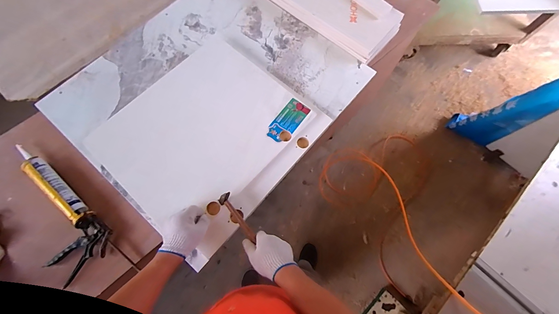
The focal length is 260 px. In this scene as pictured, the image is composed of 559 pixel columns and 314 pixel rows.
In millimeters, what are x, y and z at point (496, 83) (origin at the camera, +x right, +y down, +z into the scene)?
(1679, -570, 2040)

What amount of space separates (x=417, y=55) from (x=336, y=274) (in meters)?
1.709

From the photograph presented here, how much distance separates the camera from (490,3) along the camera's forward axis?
1.142 metres

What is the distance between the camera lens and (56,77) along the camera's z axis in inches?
42.42

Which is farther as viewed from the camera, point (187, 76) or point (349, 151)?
point (349, 151)

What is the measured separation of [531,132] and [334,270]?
1.391 m

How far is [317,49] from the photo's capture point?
0.953 m

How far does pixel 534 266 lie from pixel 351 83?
2.526ft

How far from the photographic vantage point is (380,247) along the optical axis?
1.556 meters

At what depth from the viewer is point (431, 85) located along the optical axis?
202.9cm

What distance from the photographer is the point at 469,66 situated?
85.75 inches

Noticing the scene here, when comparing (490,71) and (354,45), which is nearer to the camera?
(354,45)

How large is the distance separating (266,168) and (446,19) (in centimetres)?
183.2

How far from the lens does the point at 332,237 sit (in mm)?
1606

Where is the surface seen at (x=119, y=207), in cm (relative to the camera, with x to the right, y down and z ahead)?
(-47.5, 15.1, 78.1)

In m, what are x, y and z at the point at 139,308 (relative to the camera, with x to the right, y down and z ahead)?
(-0.272, 0.295, 0.512)

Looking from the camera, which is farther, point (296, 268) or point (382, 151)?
point (382, 151)

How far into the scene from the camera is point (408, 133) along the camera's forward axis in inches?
70.81

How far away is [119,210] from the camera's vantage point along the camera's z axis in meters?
0.774

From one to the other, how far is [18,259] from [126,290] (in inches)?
17.23

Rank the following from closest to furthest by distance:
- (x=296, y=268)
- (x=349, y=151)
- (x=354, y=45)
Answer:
(x=296, y=268) → (x=354, y=45) → (x=349, y=151)

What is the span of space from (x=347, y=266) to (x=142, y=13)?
1.661 meters

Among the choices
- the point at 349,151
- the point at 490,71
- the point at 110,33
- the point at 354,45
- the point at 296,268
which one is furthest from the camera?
the point at 490,71
